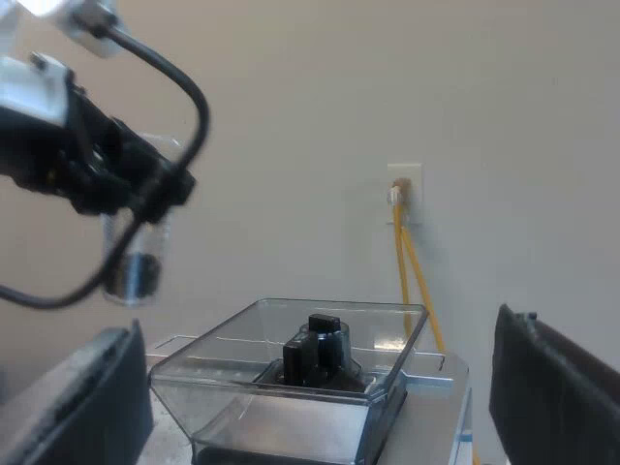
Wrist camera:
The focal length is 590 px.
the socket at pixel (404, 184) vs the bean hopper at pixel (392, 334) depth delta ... 674 mm
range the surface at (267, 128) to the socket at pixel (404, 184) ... 294 mm
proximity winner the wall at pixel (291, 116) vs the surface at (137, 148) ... The surface at (137, 148)
